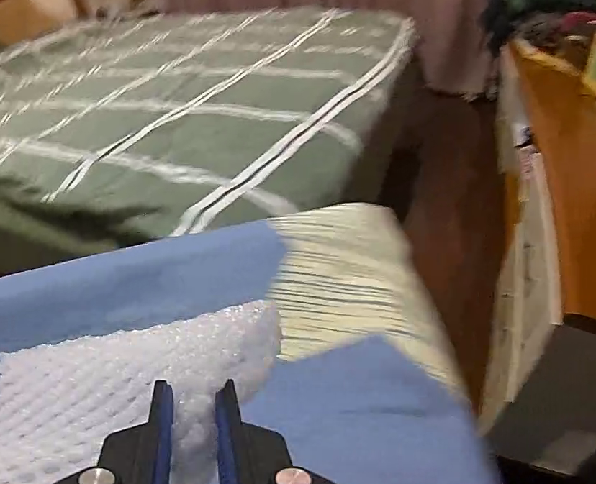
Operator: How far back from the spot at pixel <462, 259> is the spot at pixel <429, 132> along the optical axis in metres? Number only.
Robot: 0.77
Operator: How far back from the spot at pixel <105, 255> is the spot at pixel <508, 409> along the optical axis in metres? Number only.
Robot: 0.36
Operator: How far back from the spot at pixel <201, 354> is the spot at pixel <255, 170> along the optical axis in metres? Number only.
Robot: 0.61
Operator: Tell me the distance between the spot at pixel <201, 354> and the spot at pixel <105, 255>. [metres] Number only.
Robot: 0.18
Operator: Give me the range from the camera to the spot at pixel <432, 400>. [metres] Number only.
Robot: 0.22
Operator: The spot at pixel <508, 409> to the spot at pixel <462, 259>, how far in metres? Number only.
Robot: 1.01
